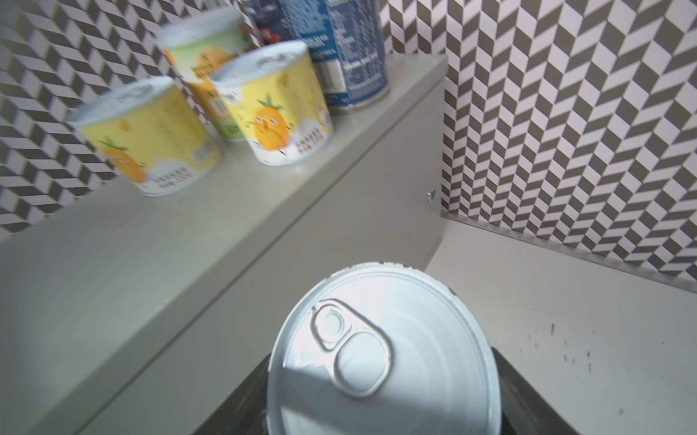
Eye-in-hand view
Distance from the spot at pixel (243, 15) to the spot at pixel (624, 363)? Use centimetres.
Roughly 63.4 cm.
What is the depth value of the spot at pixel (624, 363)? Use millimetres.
Roughly 364 mm.
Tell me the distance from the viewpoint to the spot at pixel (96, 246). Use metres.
Roughly 0.182 m.
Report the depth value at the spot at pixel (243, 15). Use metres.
Roughly 0.216 m.
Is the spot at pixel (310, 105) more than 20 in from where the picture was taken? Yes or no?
No.
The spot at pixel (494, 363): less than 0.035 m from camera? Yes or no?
No.
